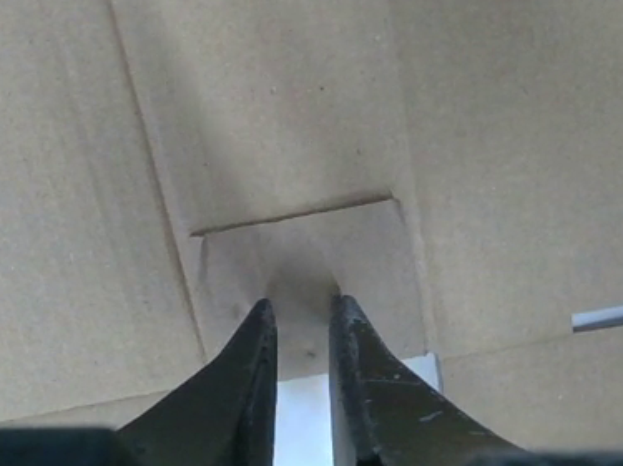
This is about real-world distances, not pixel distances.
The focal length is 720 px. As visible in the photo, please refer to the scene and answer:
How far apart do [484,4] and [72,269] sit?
3.85 inches

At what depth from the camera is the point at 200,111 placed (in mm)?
139

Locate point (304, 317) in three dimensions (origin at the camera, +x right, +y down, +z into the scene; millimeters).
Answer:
(-1, 18, 154)

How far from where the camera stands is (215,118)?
0.14 metres

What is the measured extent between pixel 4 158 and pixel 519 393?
121 millimetres

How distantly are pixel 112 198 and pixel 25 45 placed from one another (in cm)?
3.3

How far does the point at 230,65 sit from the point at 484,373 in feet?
0.28

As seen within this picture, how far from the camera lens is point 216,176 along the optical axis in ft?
0.47

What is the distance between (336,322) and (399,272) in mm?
21

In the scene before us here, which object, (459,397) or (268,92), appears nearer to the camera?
(268,92)

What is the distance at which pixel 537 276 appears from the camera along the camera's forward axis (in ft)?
0.50

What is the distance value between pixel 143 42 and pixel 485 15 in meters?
0.07

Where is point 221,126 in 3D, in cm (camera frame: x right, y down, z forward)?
(-1.8, -2.1, 14.1)

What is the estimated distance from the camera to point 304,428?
0.16 metres

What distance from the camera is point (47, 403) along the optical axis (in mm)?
158

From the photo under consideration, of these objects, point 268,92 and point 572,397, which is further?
point 572,397

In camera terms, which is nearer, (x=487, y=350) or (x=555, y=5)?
(x=555, y=5)

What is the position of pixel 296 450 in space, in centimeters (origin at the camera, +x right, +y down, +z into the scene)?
(-0.3, 5.0, 16.6)

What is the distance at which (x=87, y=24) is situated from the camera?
0.13m

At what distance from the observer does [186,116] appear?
140mm

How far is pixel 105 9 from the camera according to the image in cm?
13.2
